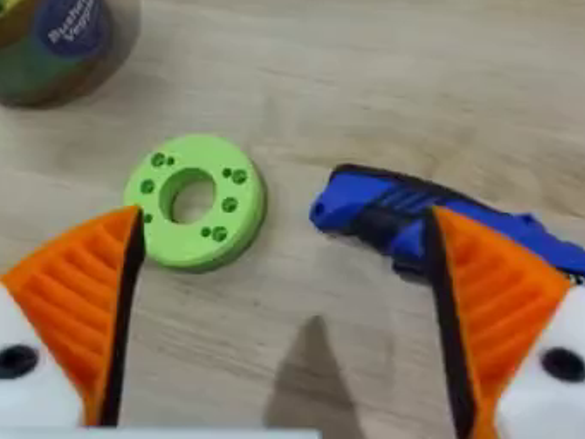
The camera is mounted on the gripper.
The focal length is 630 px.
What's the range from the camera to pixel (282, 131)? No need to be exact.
From where the picture was taken, pixel (282, 131) is about 41 cm away.
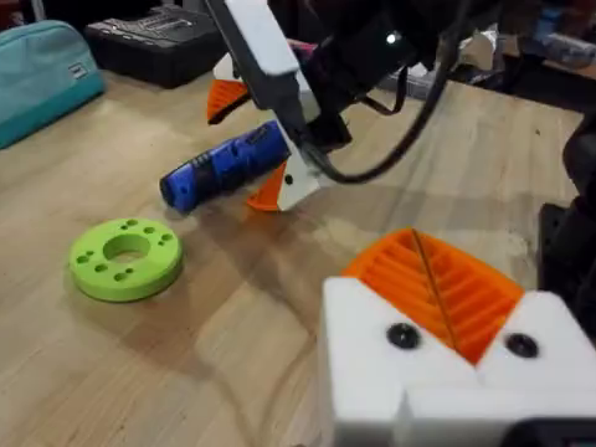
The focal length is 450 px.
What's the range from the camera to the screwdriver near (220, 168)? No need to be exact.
From where the picture was taken, the screwdriver near (220, 168) is about 48 cm away.
